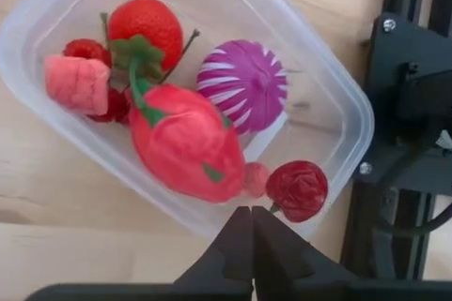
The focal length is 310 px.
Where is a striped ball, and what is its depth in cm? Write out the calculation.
Position in the image: (241, 79)
Endpoints: (213, 50), (278, 115)
Size in pixels = √((278 - 213)² + (115 - 50)²) = 92 px
Actual size ≈ 5.2 cm
Depth = focal length · actual size / size in pixels = 310 · 5.2 / 92 = 17.5 cm
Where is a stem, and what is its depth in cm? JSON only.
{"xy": [194, 35], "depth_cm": 19.6}
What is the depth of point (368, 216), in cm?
23.6
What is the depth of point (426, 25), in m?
0.258
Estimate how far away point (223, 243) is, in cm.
7.6
